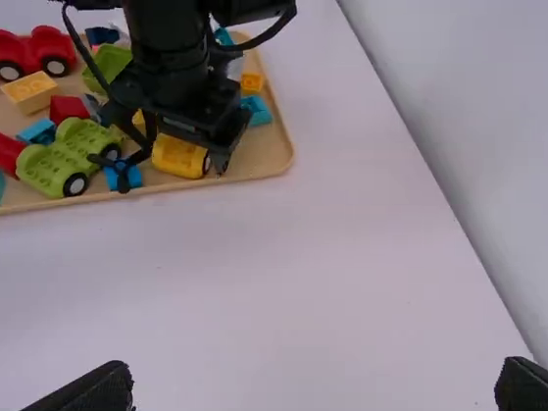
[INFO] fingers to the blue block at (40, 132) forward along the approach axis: 12.9 inches.
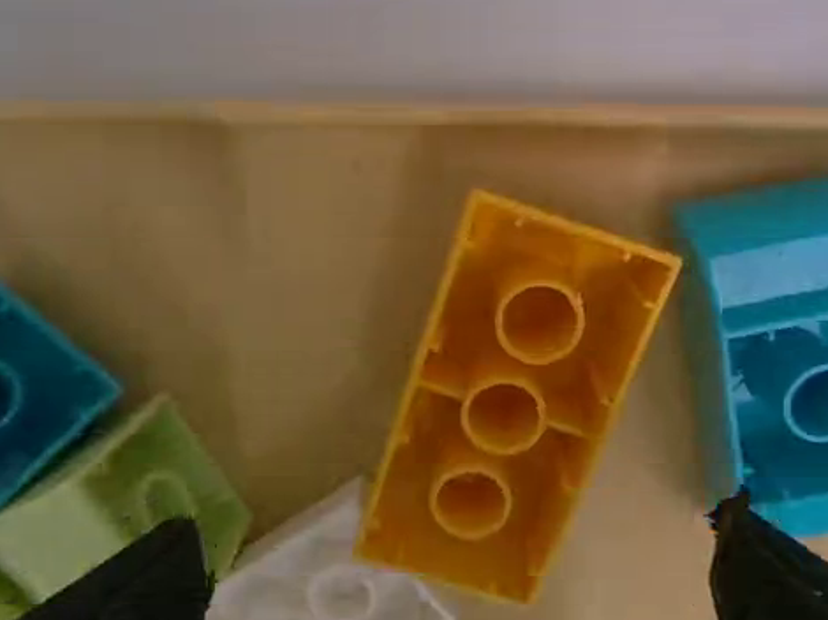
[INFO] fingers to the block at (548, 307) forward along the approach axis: 1.2 inches.
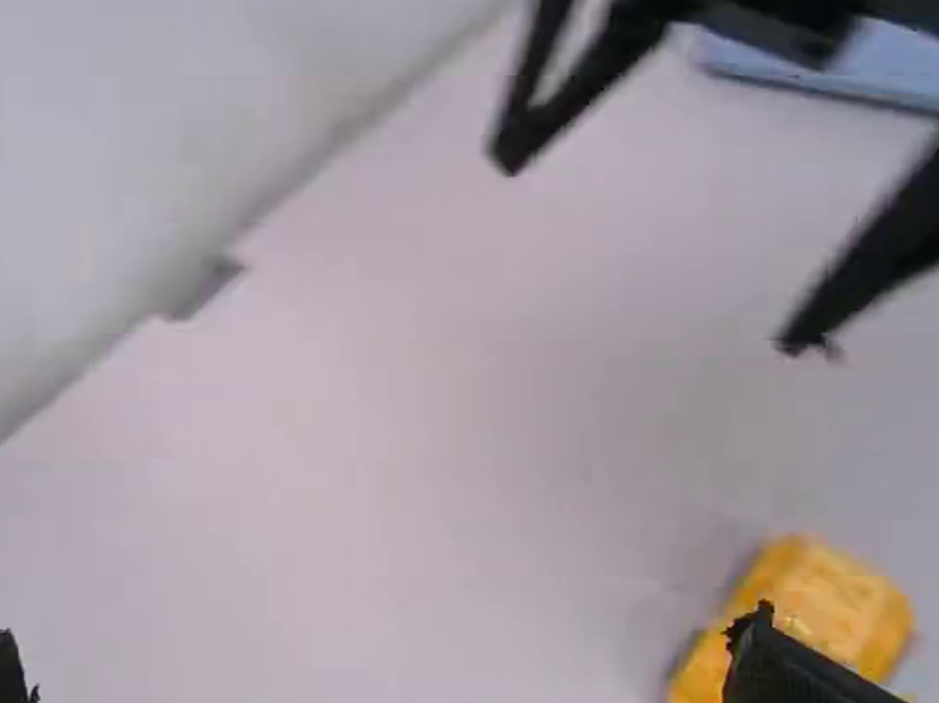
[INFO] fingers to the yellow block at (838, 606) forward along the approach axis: 5.4 inches.
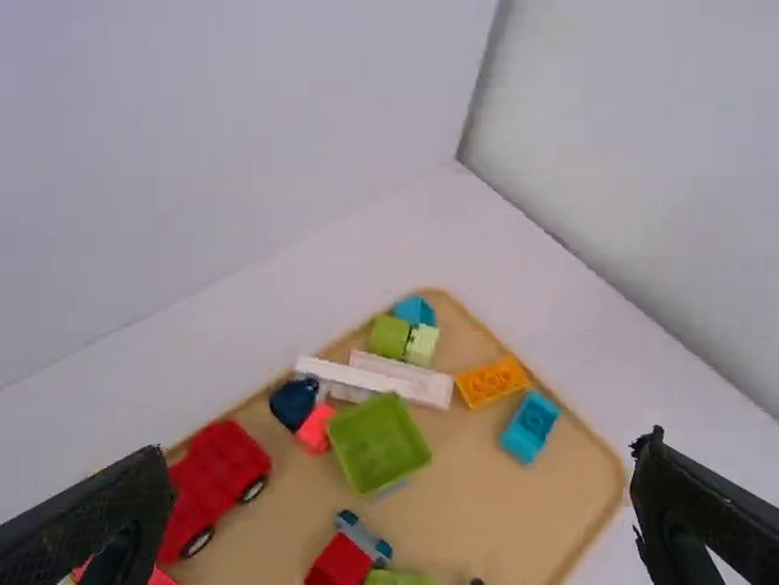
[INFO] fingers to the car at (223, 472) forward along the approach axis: 7.3 inches.
